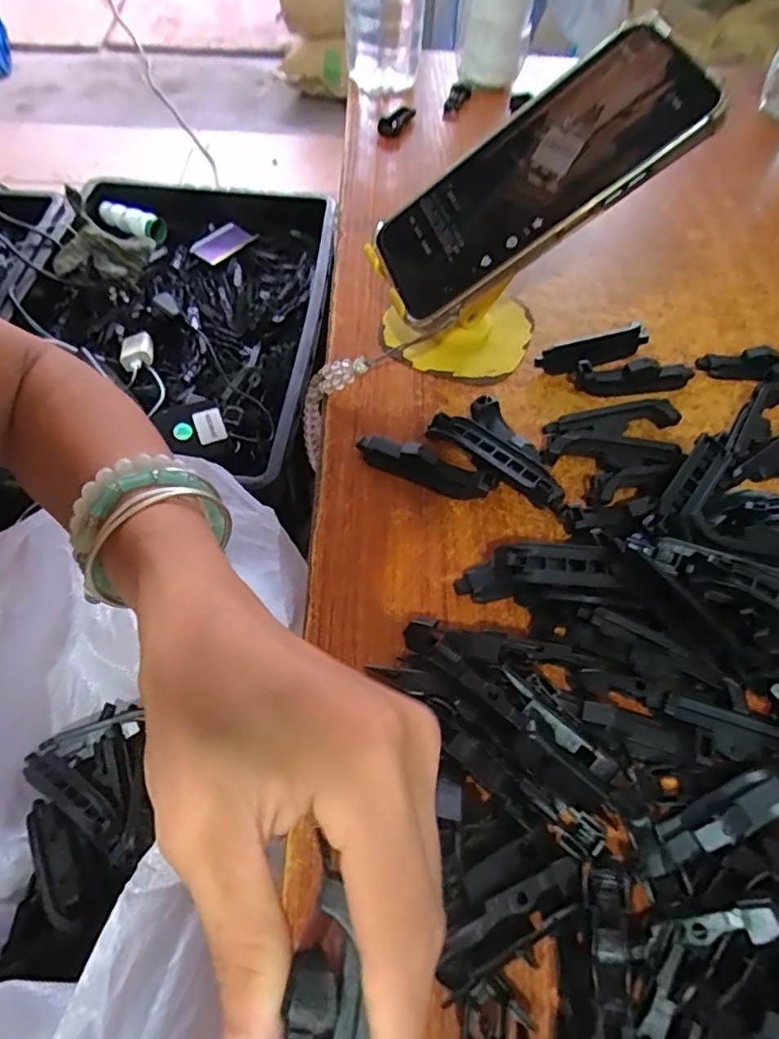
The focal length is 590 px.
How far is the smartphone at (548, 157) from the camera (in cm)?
29.6
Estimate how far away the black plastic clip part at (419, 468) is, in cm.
30.7
